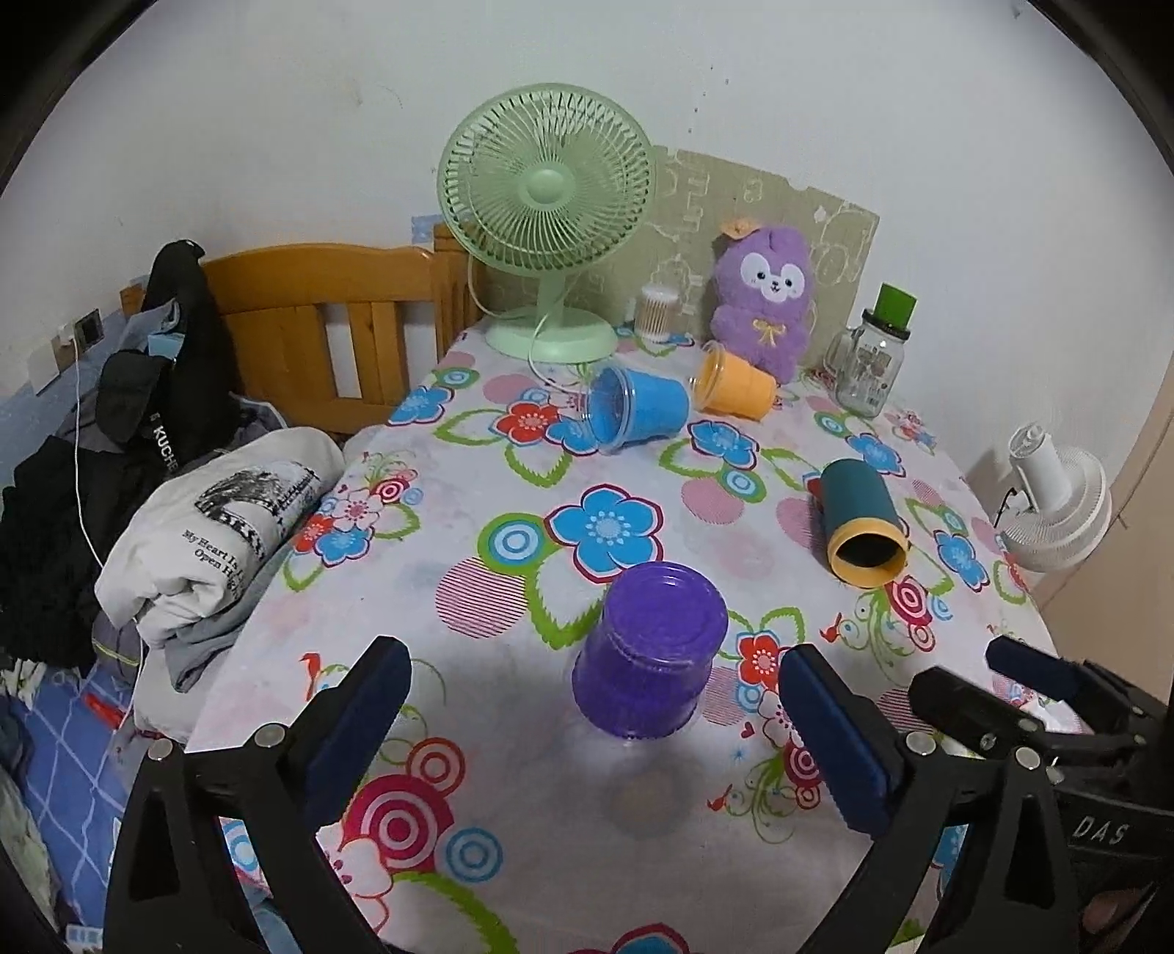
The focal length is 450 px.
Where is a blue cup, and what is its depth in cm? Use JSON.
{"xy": [639, 408], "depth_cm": 36.0}
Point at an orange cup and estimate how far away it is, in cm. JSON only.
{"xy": [734, 386], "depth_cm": 43.1}
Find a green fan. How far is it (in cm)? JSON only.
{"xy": [547, 213], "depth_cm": 36.4}
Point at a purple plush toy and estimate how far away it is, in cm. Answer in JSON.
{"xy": [767, 301], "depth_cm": 50.4}
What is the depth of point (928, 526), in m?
0.377
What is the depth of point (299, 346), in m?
0.657
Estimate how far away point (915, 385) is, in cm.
62.9
